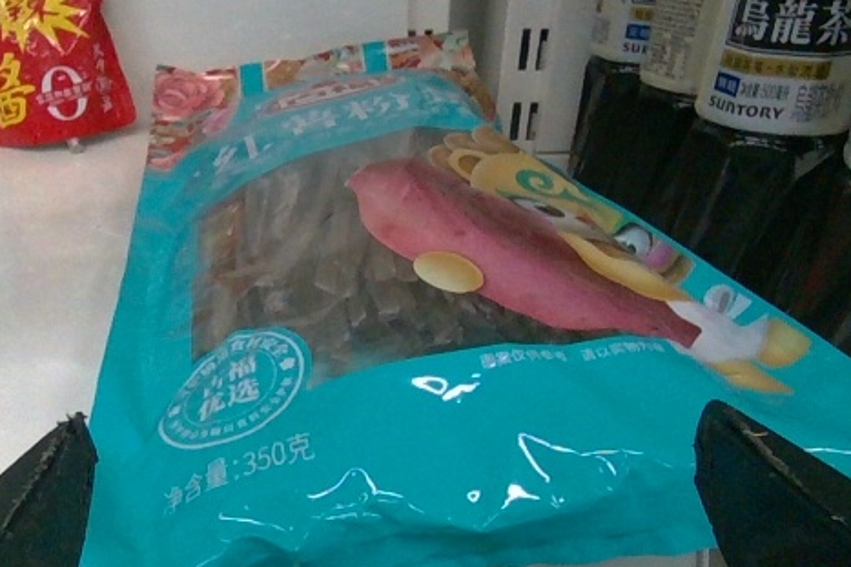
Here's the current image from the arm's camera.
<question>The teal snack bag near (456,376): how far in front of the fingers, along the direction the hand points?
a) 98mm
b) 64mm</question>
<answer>b) 64mm</answer>
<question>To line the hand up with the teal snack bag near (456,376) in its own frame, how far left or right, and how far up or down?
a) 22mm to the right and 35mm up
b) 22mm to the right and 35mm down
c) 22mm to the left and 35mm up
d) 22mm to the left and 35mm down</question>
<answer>b) 22mm to the right and 35mm down</answer>
